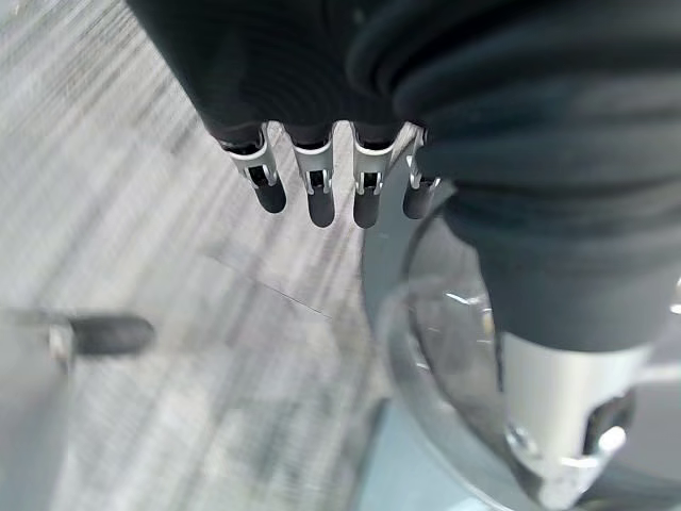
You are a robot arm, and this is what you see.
Input: which one is more distant the surface at column 119, row 215 or the surface at column 291, row 249
Output: surface at column 291, row 249
Input: depth of the surface at column 87, row 339
Measure in cm. Number only.
Output: 47.5
Input: does the surface at column 244, row 312 sit closer to the lens than the surface at column 637, row 363 does
Output: No
Input: camera to the surface at column 193, row 301 distance pls
Measure in cm. Number only.
Output: 54.2
Input: Camera-to-surface at column 297, row 311 range? Measure in cm. Number only.
Output: 61.7
